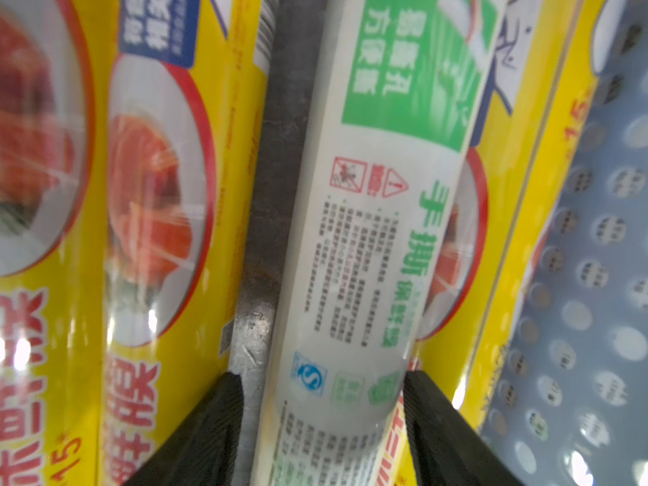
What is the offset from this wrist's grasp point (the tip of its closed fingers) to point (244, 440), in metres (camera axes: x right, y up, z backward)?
(-0.037, -0.041, -0.037)

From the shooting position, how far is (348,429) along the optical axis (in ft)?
0.26

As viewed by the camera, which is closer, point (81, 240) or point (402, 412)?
point (81, 240)

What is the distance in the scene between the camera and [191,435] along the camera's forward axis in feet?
0.22

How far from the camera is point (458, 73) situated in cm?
6.3

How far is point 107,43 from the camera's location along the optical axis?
6.2 centimetres

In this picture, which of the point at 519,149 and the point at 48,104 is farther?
the point at 519,149

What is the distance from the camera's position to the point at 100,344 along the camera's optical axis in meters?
0.08

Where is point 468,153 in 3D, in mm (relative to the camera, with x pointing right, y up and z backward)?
(42, 25, -81)

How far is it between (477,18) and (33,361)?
0.14 meters

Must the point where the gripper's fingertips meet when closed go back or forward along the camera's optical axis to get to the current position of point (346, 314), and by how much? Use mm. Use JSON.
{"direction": "back", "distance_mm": 22}

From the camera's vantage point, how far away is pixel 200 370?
8.1cm

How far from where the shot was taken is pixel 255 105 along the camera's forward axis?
7.4cm

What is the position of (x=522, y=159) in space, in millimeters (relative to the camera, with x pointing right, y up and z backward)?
(59, 23, -82)

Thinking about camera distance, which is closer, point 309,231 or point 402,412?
point 309,231

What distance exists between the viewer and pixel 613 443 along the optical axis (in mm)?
91

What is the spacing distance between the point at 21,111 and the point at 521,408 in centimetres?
18.7

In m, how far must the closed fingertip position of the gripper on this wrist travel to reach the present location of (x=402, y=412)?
0.03

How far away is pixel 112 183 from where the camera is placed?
66mm

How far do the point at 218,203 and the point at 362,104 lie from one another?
4.3cm

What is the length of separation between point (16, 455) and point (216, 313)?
66 mm

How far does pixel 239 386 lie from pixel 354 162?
81mm

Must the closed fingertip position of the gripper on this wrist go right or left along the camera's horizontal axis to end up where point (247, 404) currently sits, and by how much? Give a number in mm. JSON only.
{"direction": "left", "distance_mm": 34}

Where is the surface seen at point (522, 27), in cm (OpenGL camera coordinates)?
(5.4, 5.5, -7.4)

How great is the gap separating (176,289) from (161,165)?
0.098ft
